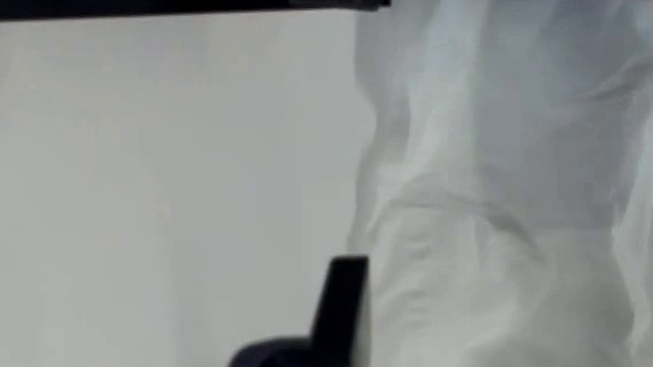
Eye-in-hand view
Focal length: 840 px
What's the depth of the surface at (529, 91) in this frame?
11.0 in or so.
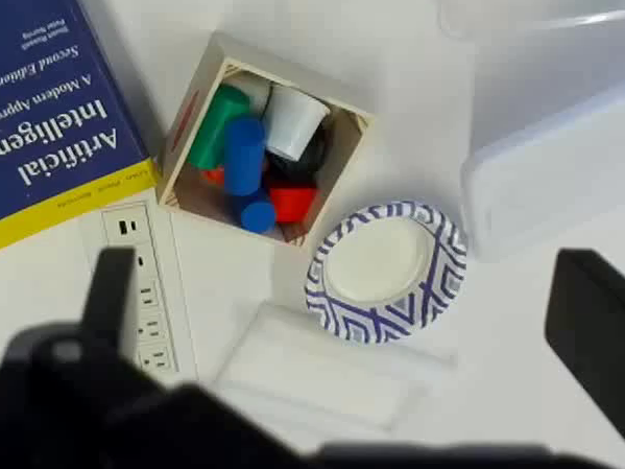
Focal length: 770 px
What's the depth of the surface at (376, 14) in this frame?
24.7 in or so.
